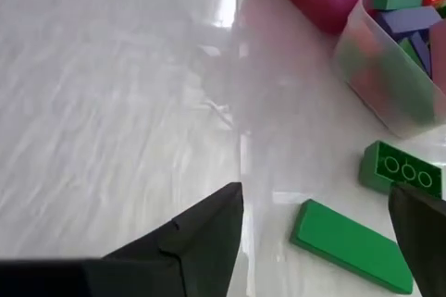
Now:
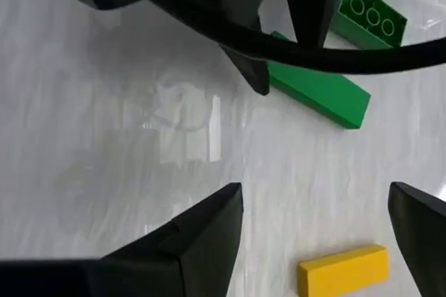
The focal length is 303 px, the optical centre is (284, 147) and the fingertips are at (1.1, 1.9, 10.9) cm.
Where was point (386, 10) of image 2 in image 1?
[419, 164]
